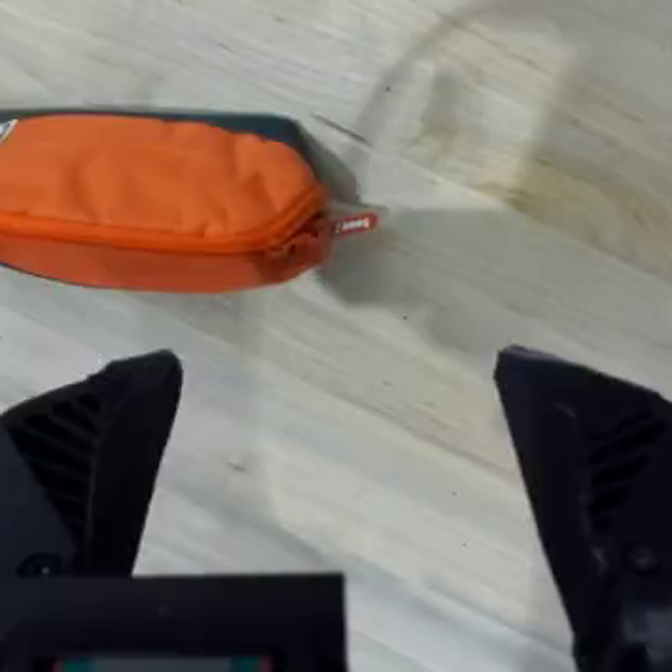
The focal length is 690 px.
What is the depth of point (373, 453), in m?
0.398
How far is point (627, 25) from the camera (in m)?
0.301
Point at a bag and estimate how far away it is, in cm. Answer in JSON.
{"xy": [156, 199], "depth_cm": 28.5}
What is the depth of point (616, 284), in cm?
33.8
